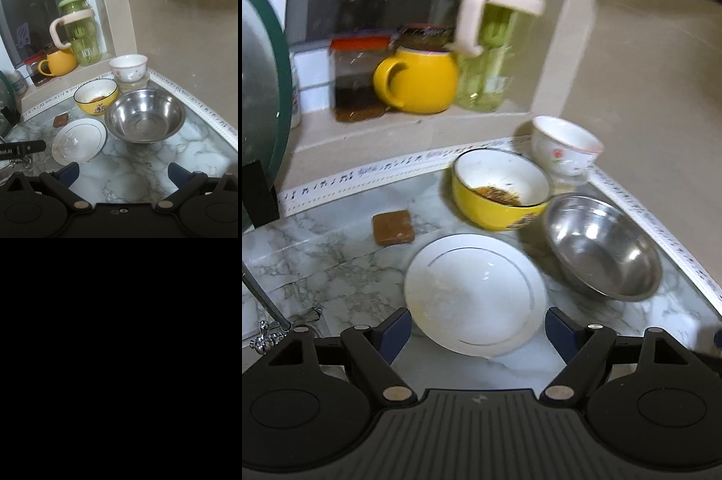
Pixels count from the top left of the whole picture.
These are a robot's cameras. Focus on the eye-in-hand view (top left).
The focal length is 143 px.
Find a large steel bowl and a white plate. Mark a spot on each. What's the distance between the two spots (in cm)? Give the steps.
Large steel bowl: pixel (144, 115), depth ≈ 38.5 cm
White plate: pixel (79, 141), depth ≈ 36.0 cm
Offset in the image plane ≈ 18.7 cm
Depth offset = 38.5 - 36.0 = 2.5 cm
Distance = √(offset in the image plane² + depth offset²) = √(18.7² + 2.5²) = 18.9 cm
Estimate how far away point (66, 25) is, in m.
0.310
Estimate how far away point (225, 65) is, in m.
0.175
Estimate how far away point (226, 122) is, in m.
0.229
